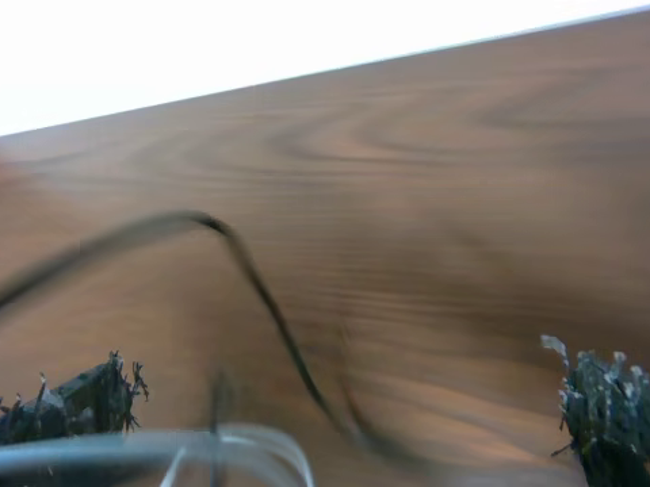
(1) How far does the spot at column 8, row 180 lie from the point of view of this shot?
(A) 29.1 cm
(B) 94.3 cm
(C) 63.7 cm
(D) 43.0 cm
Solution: C
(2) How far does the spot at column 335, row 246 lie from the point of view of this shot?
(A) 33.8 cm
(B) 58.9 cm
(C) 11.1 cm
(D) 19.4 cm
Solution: A
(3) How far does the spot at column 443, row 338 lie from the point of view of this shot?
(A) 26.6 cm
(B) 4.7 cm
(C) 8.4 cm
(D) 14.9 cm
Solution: A
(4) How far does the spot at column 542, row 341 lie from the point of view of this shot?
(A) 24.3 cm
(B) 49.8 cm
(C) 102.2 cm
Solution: A
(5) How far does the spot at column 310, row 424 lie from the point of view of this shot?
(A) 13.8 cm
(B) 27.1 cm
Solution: B
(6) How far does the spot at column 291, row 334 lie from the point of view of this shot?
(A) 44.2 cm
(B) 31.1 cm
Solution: B
